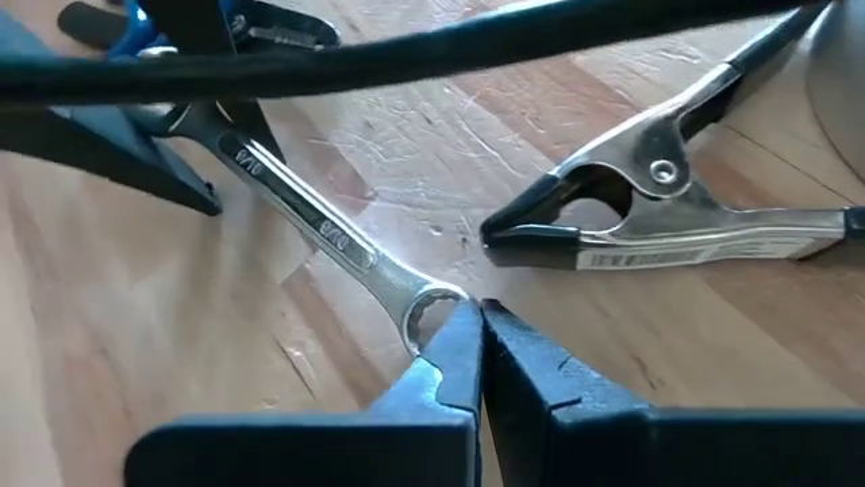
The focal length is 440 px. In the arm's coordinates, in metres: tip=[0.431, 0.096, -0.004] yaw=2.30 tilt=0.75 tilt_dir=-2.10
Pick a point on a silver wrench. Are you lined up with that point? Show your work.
Silver wrench: pixel (318, 222)
Going straight down, the gripper lands at: (488, 325)
Error right in the picture ~ -0.047 m
Error up in the picture ~ 0.030 m
Picture right, in the arm's axes = (cos(yaw), sin(yaw)) = (cos(2.30), sin(2.30)) = (-0.666, 0.746)
Picture up, in the arm's axes = (-sin(yaw), cos(yaw)) = (-0.746, -0.666)
Move = error right * picture right + error up * picture up = -0.047 * (-0.666, 0.746) + 0.030 * (-0.746, -0.666) = (0.009, -0.055) m
Target = tip + move = (0.431, 0.096) + (0.009, -0.055) = (0.440, 0.041) m
Distance to move = sqrt(0.009**2 + (-0.055)**2) = 0.056 m
Lined up (within 0.02 m)? 0.056 >= 0.02, so no
